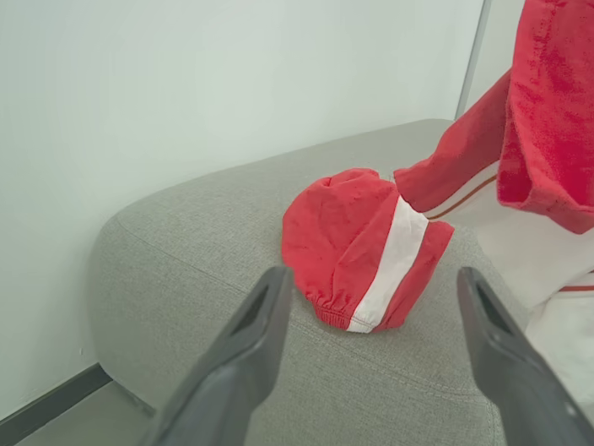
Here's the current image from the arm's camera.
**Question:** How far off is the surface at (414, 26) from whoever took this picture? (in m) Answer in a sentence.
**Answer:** The z-distance from the camera to the surface at (414, 26) is 1.174 meters.

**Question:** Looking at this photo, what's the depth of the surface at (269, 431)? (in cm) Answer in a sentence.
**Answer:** In this image, the depth of the surface at (269, 431) is roughly 41.8 centimeters.

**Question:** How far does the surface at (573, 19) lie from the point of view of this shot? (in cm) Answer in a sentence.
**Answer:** The depth of the surface at (573, 19) is 18.8 centimeters.

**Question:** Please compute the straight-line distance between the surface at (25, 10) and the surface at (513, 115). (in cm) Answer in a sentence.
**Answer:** distance from the surface at (25, 10) to the surface at (513, 115) is roughly 49.6 centimeters

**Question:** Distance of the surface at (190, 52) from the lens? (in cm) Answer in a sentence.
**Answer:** The surface at (190, 52) has a depth from the camera of 64.2 centimeters.

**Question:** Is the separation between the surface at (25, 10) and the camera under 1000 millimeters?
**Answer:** Yes

